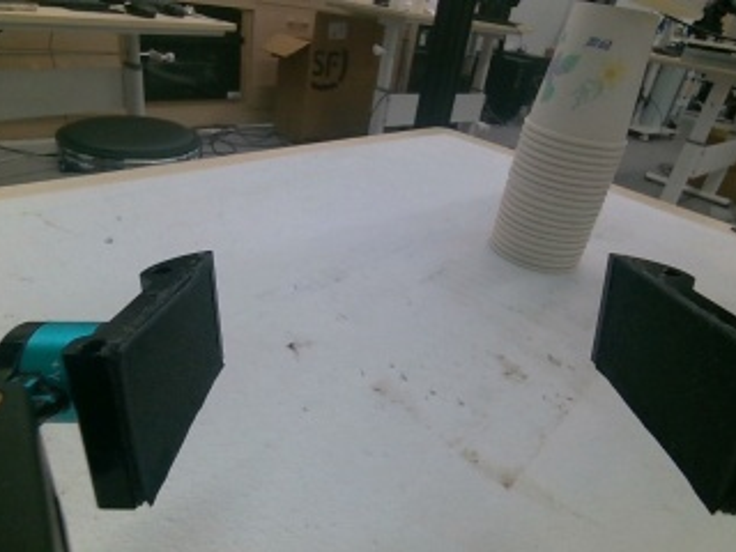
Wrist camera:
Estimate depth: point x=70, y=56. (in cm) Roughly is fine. About 191cm.
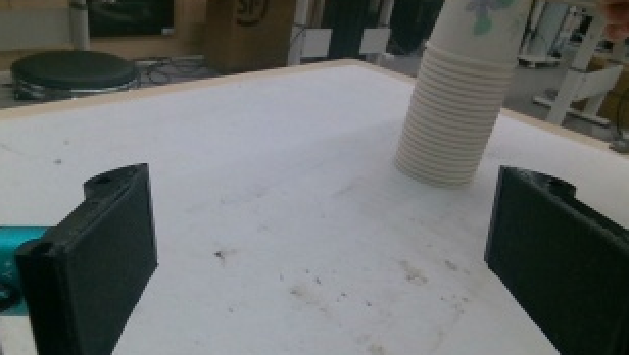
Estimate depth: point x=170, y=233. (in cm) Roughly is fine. About 27cm.
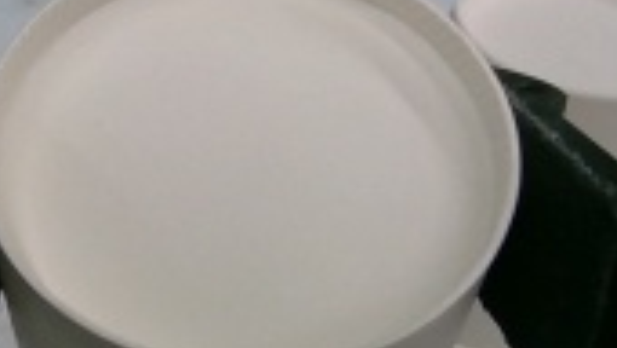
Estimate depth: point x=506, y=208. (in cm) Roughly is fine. About 9cm.
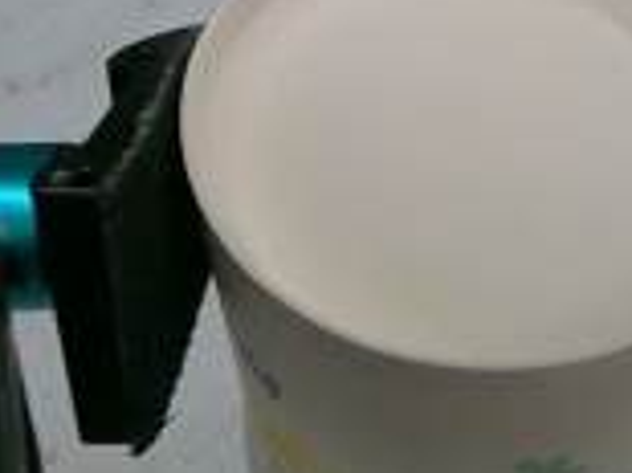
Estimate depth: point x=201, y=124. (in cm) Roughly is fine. About 9cm.
